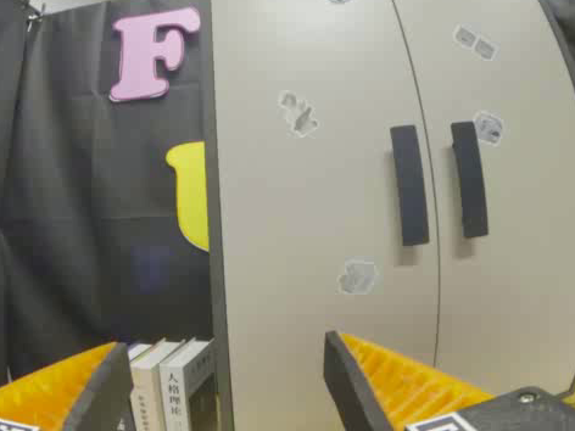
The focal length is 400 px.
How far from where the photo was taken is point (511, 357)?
0.430 meters

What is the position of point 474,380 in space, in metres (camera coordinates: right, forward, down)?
(0.255, 0.437, 0.258)

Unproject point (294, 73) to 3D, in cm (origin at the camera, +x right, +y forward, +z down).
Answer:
(1.2, 45.6, -19.9)

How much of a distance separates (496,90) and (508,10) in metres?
0.155

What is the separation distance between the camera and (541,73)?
42.0 cm

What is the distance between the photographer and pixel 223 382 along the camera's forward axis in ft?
1.479

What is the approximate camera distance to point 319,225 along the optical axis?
0.452 meters

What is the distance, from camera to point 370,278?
449 mm

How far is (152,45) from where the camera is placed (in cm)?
102.5

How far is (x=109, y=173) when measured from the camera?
0.988 meters

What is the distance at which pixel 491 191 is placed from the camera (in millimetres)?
437

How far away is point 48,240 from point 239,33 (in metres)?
0.867

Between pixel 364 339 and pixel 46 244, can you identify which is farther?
pixel 46 244

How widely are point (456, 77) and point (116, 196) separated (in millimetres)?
892

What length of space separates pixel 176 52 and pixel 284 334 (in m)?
0.968

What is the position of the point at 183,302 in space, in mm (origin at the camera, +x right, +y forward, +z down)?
(-269, 999, 273)

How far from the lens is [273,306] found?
45.2cm

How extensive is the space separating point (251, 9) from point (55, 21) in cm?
98.2

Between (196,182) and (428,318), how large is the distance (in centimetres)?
73.8

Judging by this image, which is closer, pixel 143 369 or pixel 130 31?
pixel 143 369

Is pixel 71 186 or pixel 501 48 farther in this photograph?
pixel 71 186
